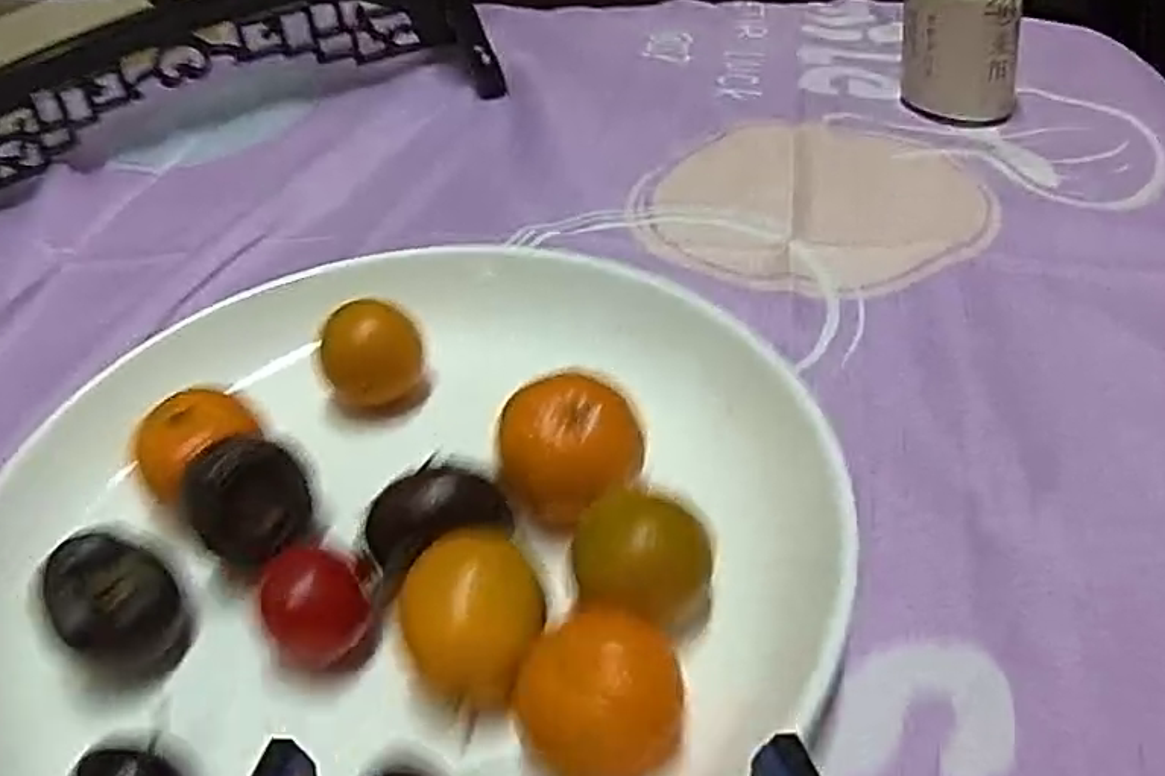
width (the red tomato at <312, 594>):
2.7 cm
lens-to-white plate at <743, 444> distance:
25.6 cm
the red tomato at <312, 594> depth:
22.2 cm
